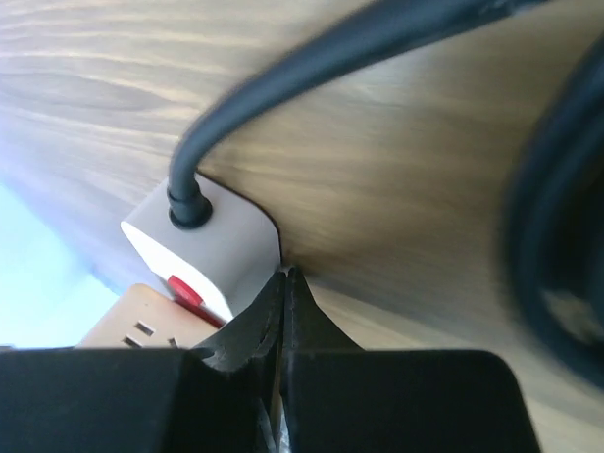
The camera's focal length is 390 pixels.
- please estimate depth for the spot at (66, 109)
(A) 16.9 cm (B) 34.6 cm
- A
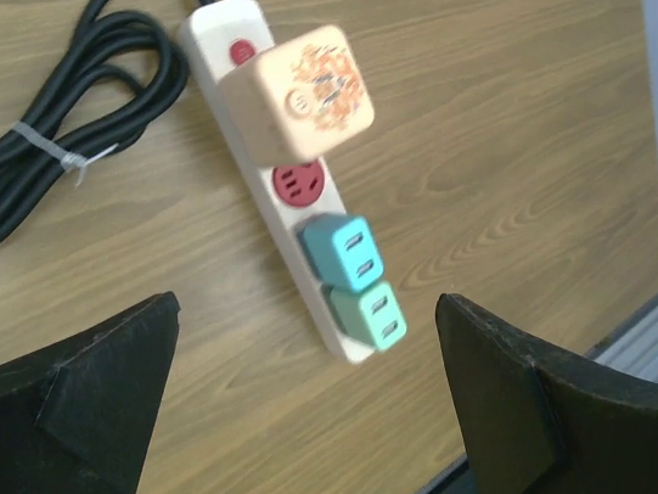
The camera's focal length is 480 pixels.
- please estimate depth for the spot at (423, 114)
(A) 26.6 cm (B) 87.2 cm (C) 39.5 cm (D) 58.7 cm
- C
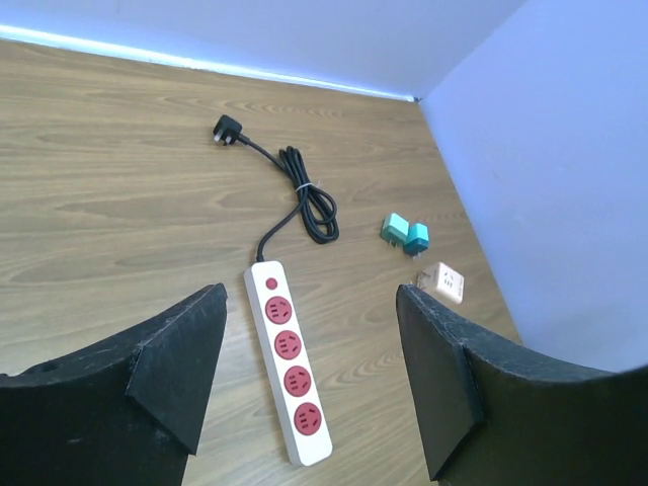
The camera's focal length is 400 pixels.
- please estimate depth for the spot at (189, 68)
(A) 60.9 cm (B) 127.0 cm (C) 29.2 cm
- A
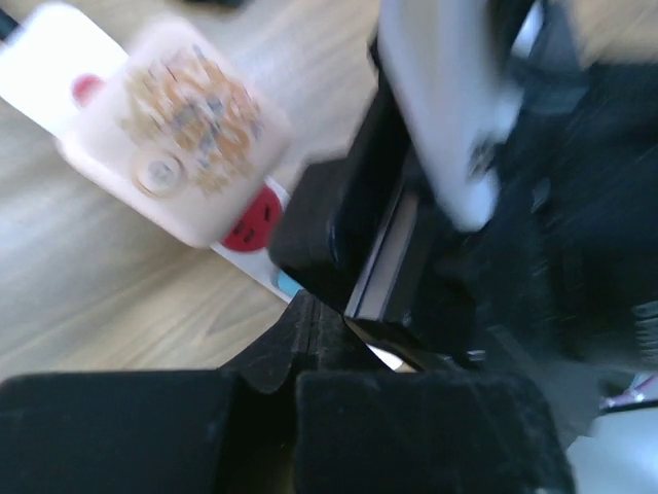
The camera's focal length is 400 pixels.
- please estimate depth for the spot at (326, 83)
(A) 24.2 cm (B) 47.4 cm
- A
